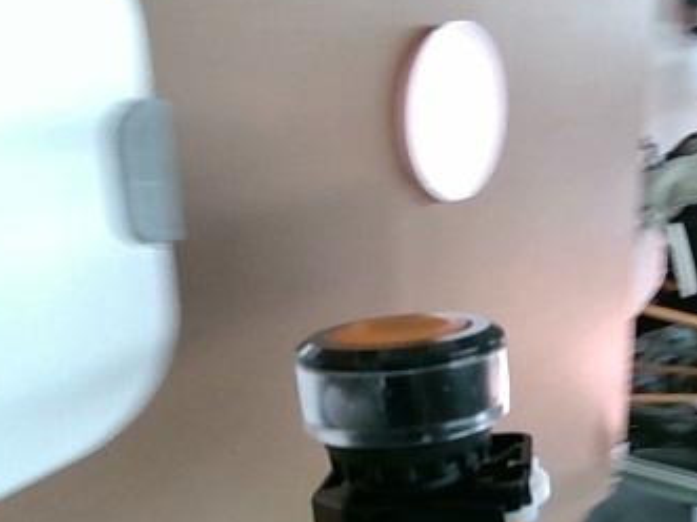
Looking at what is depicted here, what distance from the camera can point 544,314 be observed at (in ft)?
3.509

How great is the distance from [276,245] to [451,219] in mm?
254

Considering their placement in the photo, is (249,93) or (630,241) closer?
(249,93)

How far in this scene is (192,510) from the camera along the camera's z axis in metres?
0.644

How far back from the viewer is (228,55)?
0.592 m

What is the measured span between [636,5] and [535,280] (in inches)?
19.24

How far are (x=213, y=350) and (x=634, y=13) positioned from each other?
893mm

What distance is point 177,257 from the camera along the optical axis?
583 mm

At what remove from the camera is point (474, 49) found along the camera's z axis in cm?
82.5

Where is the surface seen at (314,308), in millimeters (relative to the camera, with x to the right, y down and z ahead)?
(-26, 40, 701)

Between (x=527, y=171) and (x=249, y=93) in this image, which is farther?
(x=527, y=171)

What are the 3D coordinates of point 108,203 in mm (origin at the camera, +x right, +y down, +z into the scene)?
(-111, -27, 407)

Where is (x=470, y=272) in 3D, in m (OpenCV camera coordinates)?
(0.136, 0.013, 0.897)

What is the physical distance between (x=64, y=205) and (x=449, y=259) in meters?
0.524

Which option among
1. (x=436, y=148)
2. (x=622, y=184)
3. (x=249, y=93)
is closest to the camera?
(x=249, y=93)

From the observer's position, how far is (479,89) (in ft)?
2.767

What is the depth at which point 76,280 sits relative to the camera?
1.305ft

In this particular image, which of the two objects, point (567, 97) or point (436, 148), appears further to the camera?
point (567, 97)

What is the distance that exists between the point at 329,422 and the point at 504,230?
0.825m

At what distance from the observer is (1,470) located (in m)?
0.378

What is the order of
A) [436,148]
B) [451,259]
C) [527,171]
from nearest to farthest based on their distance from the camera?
[436,148] < [451,259] < [527,171]

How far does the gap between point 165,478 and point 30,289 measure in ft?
0.924

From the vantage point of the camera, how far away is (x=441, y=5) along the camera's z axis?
78.6cm
